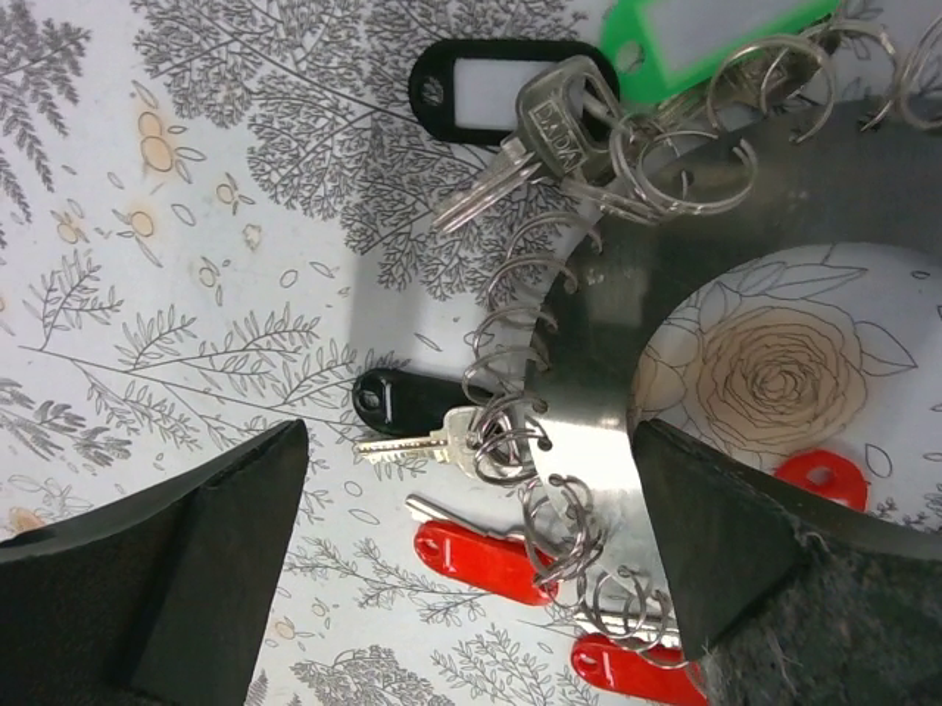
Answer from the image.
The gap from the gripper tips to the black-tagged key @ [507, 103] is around 0.080 meters.
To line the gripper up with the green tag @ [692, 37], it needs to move 0.044 meters to the right.
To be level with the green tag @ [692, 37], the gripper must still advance 0.041 meters.
